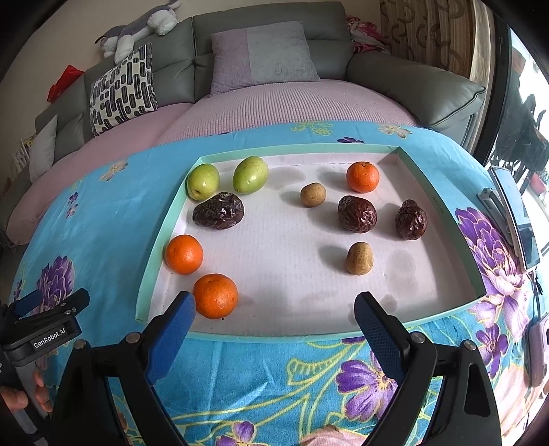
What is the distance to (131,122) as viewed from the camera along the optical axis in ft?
1.995

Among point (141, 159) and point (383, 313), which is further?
point (141, 159)

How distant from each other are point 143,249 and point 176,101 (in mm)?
898

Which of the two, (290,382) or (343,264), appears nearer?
(290,382)

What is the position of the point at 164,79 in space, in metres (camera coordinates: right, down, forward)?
(-0.507, -0.729, 0.677)

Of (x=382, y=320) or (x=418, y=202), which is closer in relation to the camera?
(x=382, y=320)

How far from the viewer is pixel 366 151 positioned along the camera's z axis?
0.253 metres

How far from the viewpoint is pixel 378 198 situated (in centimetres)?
21.8

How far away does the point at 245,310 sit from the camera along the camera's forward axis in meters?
0.157

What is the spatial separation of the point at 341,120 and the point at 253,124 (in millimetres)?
188

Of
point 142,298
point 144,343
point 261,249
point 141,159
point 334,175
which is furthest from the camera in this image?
point 141,159

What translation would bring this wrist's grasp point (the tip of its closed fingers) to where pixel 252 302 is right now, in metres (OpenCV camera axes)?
(-0.018, 0.017, 0.032)

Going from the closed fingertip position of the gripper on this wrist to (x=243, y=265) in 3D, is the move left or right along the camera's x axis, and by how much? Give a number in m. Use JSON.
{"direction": "left", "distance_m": 0.028}

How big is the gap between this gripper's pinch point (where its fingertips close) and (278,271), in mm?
48

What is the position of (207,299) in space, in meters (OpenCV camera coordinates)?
(-0.046, 0.044, 0.136)

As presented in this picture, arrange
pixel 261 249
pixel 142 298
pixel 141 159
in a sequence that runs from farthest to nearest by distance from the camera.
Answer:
pixel 141 159 > pixel 261 249 > pixel 142 298

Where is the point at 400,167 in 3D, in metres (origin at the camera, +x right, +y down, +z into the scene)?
(0.179, -0.097, 0.247)

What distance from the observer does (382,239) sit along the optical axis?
0.602ft

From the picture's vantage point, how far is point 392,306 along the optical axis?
14.4 cm

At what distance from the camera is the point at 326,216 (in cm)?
20.8

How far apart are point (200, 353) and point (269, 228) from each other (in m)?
0.131

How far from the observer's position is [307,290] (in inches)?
6.41

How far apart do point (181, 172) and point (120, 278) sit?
0.186m

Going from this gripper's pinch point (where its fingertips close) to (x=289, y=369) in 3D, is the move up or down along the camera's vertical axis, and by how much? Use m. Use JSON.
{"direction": "down", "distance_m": 0.057}

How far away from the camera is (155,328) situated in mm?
73

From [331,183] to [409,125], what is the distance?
391 millimetres

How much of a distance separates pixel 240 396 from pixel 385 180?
0.277m
